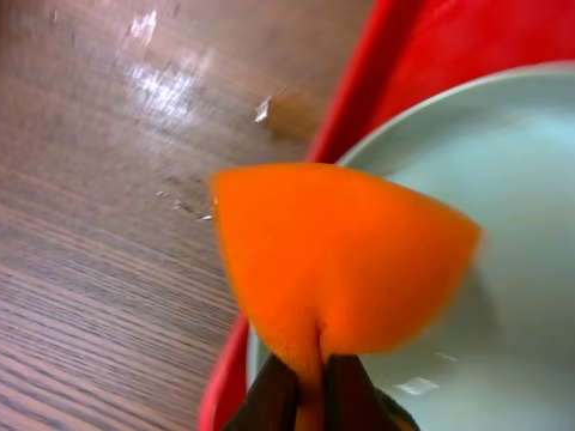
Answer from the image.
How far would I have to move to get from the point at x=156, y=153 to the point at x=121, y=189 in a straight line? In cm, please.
1.8 centimeters
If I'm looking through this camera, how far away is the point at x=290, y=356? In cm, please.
7.9 centimeters
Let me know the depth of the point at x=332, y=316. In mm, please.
84 millimeters
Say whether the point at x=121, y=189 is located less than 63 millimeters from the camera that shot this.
Nope
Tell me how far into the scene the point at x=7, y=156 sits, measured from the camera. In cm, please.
14.9 centimeters
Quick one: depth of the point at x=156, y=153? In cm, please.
14.4 centimeters
